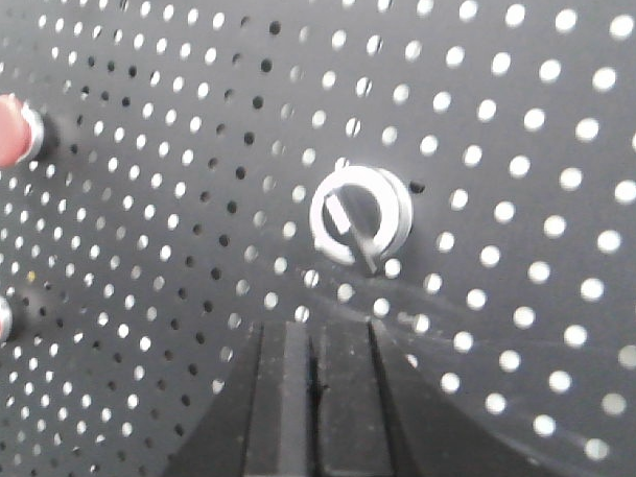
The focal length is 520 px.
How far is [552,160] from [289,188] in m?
0.104

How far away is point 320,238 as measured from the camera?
19.4 centimetres

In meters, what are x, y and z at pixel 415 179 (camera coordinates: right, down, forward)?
(0.038, -0.023, 0.200)

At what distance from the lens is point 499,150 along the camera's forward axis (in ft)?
0.609

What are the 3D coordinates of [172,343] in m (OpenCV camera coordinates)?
(-0.073, 0.053, 0.263)

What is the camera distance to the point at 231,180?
238 millimetres

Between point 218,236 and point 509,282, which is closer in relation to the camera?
point 509,282

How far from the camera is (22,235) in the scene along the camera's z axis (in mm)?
311

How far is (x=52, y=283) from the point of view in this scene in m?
0.305

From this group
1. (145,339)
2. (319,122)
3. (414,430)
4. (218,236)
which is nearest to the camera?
(414,430)

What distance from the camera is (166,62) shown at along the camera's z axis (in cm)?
25.4

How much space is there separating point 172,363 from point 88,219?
9.5 cm

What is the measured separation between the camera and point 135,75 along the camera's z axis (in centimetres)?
27.1

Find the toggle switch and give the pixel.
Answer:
[359,214]

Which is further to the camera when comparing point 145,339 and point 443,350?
point 145,339

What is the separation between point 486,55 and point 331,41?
6.3 cm

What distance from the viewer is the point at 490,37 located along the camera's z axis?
7.25 inches
